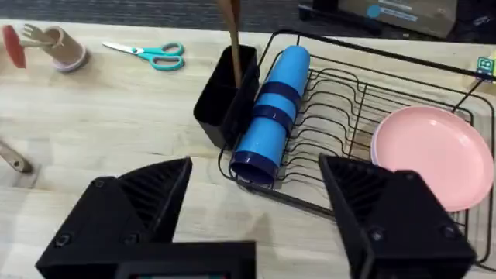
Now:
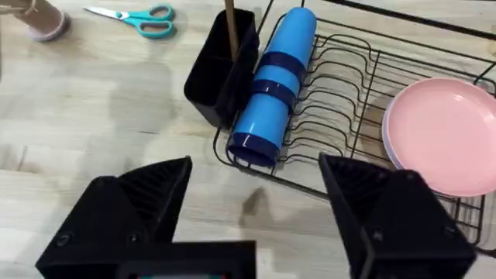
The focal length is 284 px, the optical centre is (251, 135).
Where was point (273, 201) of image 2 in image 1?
[272, 218]
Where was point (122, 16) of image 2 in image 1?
[137, 51]
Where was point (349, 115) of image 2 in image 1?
[341, 139]
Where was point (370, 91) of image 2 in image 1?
[359, 118]
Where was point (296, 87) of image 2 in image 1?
[293, 113]
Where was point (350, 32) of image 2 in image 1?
[340, 66]
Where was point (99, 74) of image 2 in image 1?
[113, 101]
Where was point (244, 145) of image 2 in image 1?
[247, 161]
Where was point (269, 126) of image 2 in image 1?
[269, 146]
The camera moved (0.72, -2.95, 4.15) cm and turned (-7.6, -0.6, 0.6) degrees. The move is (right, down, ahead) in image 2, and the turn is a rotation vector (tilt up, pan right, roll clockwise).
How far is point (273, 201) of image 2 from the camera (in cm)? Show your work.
Match in image 1: (272, 218)
Lens distortion: small
Without the rotation = (272, 218) rotated by (7.6, 0.6, -0.6) degrees = (275, 178)
Disparity in y = 178 − 201 = -23 px
Pixels from centre = 178 − 135 = 43 px
Depth = (focal length × move down − pixels from centre × move ahead) ÷ disparity = (284 × (-2.95) − 43 × 4.15) ÷ (-23) = (-837.8 − 178.45) ÷ (-23) = -1016.25 ÷ (-23) = 44.2 cm
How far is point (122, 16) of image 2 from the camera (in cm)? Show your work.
Match in image 1: (137, 51)
Lens distortion: small
Without the rotation = (137, 51) rotated by (7.6, 0.6, -0.6) degrees = (134, 10)
Disparity in x = 134 − 122 = 12 px
Pixels from centre = 134 − 251 = -117 px
Depth = (focal length × move right − pixels from centre × move ahead) ÷ disparity = (284 × 0.72 − (-117) × 4.15) ÷ 12 = (204.48 − (-485.55)) ÷ 12 = 690.03 ÷ 12 = 57.5 cm
